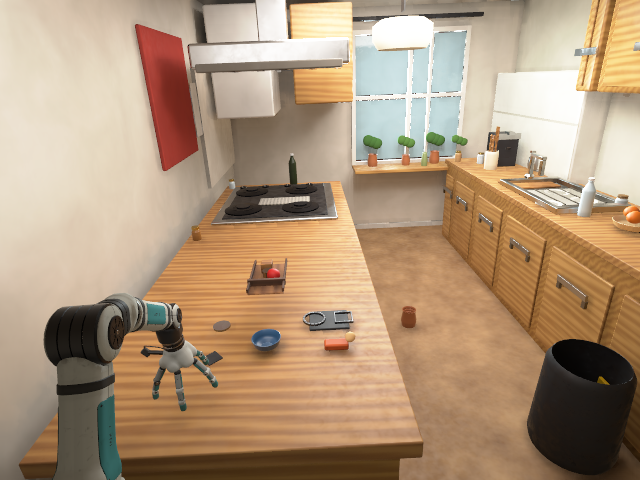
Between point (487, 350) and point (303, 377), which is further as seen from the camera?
point (487, 350)

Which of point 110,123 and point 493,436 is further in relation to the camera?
point 493,436

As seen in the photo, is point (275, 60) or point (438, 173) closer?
point (275, 60)

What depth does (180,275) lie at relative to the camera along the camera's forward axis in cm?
207.3

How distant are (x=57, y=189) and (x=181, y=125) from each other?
60.43 inches

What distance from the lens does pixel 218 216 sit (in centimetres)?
288.7

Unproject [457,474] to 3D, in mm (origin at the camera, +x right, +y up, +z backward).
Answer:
(691, -1179, -1981)

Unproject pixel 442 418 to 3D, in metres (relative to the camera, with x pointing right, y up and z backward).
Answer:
(0.717, -1.045, -2.306)

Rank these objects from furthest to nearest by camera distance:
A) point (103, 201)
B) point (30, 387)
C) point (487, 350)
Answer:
point (487, 350) → point (103, 201) → point (30, 387)

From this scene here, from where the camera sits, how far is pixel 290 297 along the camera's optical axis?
1817mm

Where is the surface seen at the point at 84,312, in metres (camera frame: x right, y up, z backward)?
(-0.386, -0.119, -0.646)

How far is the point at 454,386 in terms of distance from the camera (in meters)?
2.538

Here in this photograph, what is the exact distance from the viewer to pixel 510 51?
4511mm

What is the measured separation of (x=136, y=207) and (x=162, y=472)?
144.9 cm

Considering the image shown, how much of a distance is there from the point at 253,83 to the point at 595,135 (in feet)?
9.754

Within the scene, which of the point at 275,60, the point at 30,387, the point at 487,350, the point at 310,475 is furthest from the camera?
the point at 487,350

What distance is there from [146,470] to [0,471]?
0.502 m

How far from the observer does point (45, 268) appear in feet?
4.678

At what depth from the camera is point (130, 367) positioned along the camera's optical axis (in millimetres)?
1408

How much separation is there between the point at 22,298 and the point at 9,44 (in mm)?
843

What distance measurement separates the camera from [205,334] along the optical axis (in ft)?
5.169

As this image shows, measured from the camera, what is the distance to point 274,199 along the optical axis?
3.163 m

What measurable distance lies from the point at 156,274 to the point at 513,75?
13.346ft
